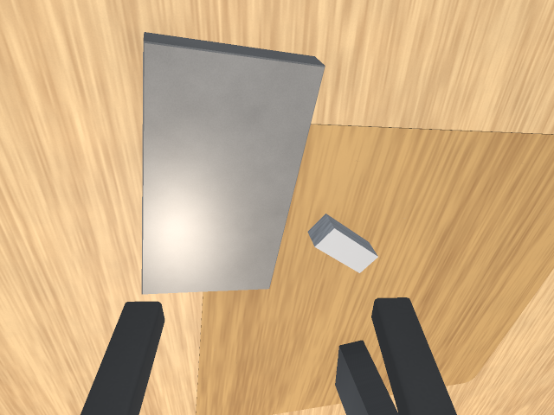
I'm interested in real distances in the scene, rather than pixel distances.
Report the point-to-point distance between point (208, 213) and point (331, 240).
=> 111 mm
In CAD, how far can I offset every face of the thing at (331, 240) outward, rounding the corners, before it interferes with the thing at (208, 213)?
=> 32 mm
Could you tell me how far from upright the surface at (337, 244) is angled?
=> 90 deg
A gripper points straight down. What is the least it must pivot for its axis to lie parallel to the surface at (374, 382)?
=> 0 deg
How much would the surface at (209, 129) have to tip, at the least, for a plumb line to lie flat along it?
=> 90 deg
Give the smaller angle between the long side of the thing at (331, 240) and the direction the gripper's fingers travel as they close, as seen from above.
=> 42 deg
